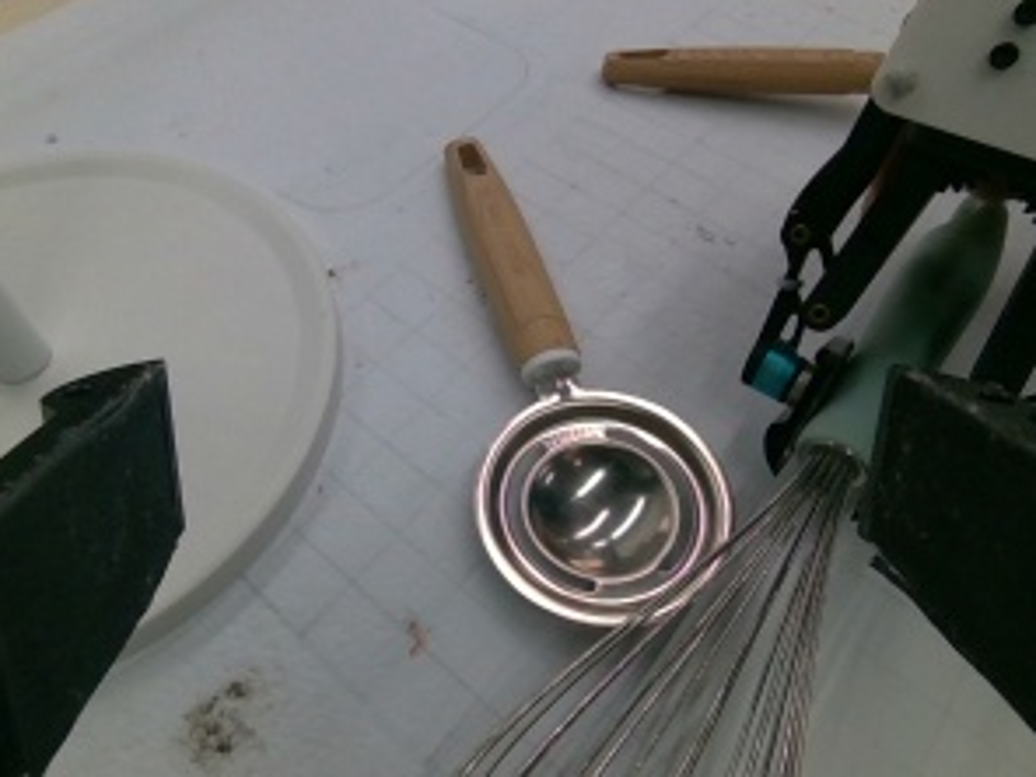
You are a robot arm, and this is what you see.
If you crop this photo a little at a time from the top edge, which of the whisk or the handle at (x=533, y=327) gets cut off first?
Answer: the handle
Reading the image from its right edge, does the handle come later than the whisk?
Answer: yes
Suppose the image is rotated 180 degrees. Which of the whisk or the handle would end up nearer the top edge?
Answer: the whisk
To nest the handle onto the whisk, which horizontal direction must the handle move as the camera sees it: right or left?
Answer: right
